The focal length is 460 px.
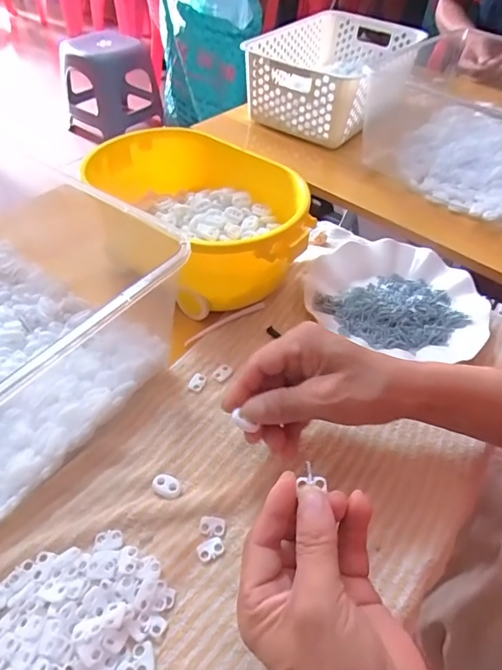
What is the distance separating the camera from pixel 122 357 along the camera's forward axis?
390 millimetres

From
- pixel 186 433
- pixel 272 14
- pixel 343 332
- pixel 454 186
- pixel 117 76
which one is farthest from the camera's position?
pixel 272 14

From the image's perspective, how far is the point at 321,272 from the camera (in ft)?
1.631

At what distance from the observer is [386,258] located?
20.72 inches

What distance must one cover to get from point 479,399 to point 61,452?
0.994 ft

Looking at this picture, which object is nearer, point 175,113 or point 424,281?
point 424,281

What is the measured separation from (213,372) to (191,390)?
0.029 m

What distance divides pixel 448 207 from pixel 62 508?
1.918ft

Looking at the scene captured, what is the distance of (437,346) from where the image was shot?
0.444 metres

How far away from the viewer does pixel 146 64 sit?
162.3 centimetres

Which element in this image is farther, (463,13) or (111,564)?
(463,13)

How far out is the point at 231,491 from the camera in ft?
1.136

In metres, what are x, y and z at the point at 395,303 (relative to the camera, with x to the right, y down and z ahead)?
(0.150, -0.033, 0.472)

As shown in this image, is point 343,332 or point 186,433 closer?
point 186,433

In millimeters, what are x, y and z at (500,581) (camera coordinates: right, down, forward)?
(211, 209, 388)

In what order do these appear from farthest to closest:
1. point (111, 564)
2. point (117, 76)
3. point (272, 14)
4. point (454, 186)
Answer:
point (272, 14) → point (117, 76) → point (454, 186) → point (111, 564)

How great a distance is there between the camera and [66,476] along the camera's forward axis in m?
0.349

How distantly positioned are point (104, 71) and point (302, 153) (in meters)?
1.203

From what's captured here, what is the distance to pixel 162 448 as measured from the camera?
1.212ft

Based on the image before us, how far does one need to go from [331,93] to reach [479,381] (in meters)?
0.512

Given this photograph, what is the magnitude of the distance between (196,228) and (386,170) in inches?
15.02

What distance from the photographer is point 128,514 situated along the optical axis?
12.98 inches

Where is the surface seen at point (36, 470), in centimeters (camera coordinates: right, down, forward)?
(-15.5, 9.7, 33.0)
